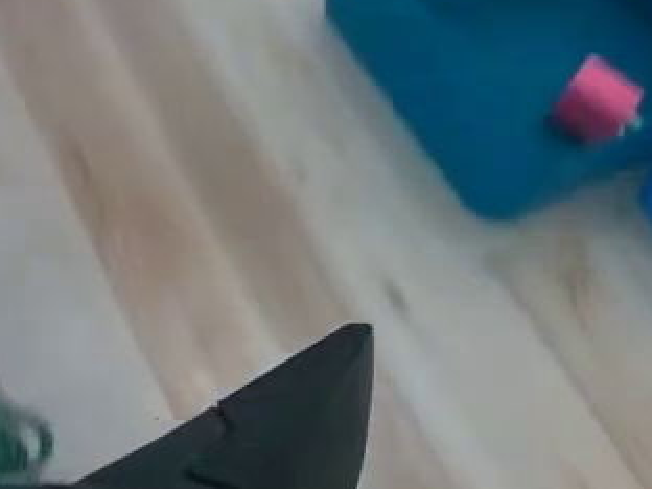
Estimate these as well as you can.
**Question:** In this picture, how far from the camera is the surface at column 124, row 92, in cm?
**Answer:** Somewhere near 33.1 cm.

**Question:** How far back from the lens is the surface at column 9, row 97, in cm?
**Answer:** 31.8 cm.

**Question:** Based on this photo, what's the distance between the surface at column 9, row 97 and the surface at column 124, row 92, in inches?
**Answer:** 1.8 in or so.

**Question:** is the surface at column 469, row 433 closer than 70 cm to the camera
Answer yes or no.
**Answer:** Yes

